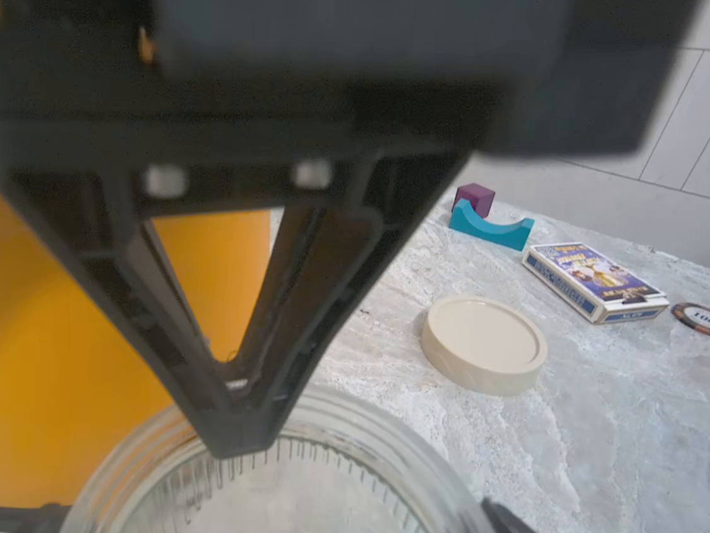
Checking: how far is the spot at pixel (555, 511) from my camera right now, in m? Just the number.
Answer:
0.234
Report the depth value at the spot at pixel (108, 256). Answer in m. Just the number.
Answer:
0.056
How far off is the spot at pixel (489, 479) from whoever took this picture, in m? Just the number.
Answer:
0.242
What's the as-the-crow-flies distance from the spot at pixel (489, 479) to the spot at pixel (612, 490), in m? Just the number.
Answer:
0.064
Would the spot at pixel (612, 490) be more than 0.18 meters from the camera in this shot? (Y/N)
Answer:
Y
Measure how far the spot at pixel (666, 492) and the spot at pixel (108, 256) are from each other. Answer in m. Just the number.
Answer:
0.304
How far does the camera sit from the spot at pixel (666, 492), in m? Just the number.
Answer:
0.258
